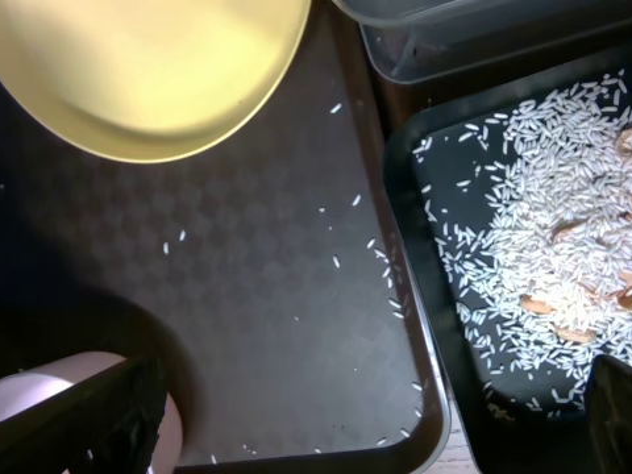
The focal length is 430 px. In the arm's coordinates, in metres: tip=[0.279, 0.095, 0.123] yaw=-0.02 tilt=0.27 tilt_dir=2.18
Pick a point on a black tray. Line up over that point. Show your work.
Black tray: pixel (548, 447)
Spot straight below the gripper: (410, 260)
Offset right in the image: about 0.075 m
Offset up in the image: about -0.104 m
Image right, in the arm's axes = (cos(yaw), sin(yaw)) = (cos(-0.02), sin(-0.02)) = (1.000, -0.020)
Image up, in the arm's axes = (-sin(yaw), cos(yaw)) = (0.020, 1.000)
Move = offset right * image right + offset up * image up = 0.075 * (1.000, -0.020) + (-0.104) * (0.020, 1.000) = (0.073, -0.105) m
Goal = tip + move = (0.279, 0.095) + (0.073, -0.105) = (0.352, -0.010) m
Distance to move = sqrt(0.073^2 + (-0.105)^2) = 0.128 m
Lined up before the move (within 0.02 m)? 0.128 >= 0.02, so no
